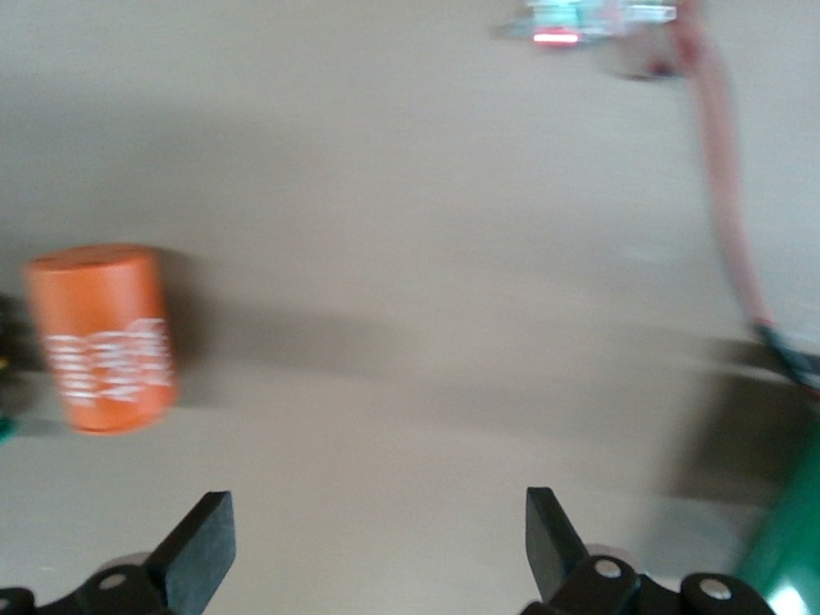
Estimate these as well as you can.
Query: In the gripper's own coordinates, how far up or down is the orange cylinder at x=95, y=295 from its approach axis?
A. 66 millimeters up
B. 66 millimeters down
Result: A
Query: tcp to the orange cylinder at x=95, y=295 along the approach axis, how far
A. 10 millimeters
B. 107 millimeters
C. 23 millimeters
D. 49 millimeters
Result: D
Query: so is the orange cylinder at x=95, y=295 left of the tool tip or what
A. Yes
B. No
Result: A
